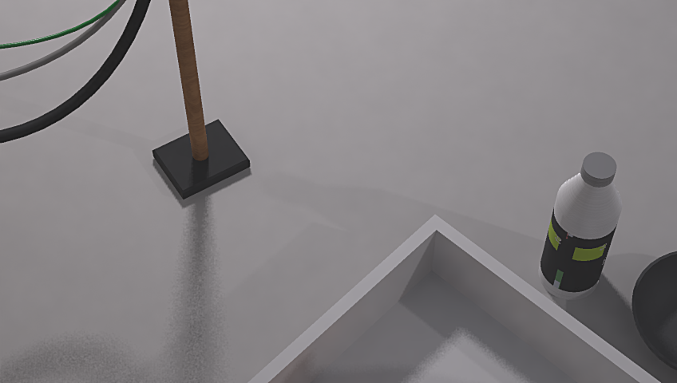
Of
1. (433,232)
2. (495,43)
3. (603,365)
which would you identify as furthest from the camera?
(495,43)

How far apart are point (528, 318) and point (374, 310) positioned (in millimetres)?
147

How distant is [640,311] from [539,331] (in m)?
0.110

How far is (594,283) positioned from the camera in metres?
1.202

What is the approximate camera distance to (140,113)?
1.355 meters

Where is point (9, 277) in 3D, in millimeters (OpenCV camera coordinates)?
(-332, 87, 1228)

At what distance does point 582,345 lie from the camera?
1107 mm

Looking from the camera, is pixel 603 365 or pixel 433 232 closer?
pixel 603 365

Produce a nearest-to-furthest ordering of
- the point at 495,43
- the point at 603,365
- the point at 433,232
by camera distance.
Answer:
the point at 603,365
the point at 433,232
the point at 495,43

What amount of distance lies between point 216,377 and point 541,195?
0.395 m

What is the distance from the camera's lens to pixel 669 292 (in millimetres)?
1207

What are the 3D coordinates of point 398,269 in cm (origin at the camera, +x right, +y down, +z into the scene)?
(5.7, 7.4, 115.7)

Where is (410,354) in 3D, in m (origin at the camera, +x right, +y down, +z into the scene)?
(0.070, 0.157, 1.173)

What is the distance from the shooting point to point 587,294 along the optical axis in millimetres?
1214

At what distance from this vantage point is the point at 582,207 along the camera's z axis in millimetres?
1104

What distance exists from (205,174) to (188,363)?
0.218 metres

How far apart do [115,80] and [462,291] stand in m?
0.474

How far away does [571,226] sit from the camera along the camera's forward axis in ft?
3.674

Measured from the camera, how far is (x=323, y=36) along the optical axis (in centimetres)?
142.6

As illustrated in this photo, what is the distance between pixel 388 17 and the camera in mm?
1444

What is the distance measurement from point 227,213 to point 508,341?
32.1cm

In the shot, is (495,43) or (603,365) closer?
(603,365)

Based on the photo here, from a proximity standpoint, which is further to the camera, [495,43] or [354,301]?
[495,43]
